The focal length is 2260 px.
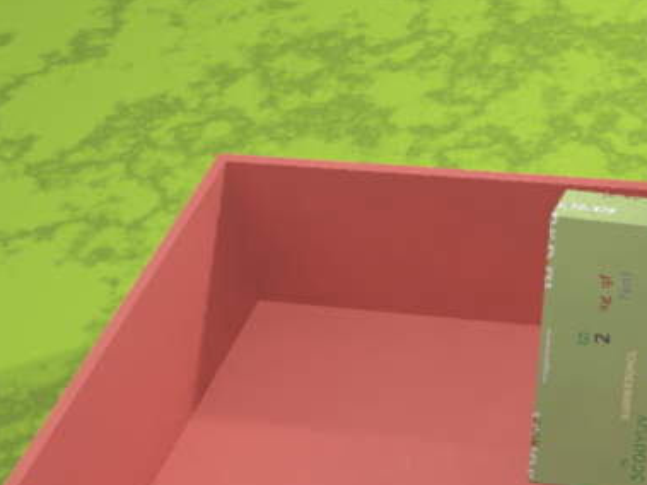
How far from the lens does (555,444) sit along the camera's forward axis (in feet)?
2.41

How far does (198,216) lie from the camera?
897mm

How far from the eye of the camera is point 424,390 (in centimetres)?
89.3

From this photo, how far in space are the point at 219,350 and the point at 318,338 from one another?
41mm

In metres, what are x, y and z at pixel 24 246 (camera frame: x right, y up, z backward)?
(-0.135, -0.002, -1.026)

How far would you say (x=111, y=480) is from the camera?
0.84m

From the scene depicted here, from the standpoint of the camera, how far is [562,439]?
2.407 ft

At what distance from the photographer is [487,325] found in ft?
3.02

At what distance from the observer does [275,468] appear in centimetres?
87.0

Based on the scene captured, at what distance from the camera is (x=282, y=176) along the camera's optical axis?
911 millimetres

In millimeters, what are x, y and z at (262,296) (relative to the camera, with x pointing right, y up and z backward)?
(-26, -23, -956)

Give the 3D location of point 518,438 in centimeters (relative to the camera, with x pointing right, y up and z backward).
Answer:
(7.4, -7.4, -86.1)

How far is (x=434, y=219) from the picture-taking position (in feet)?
2.94
